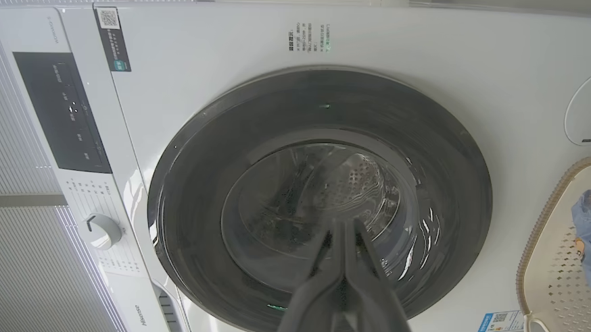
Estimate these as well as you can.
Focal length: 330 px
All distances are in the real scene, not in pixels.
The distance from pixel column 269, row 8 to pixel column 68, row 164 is 33cm.
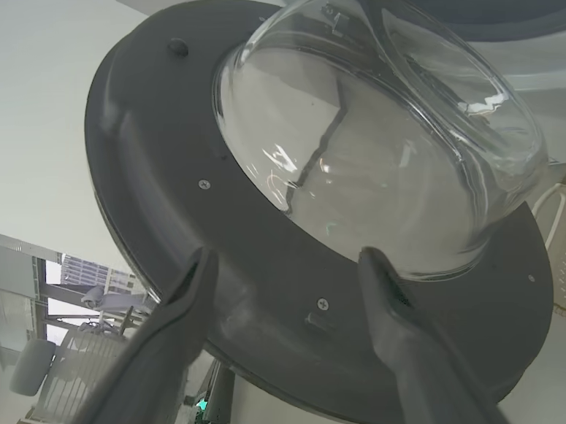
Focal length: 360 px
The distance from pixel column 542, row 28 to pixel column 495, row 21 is 5cm.
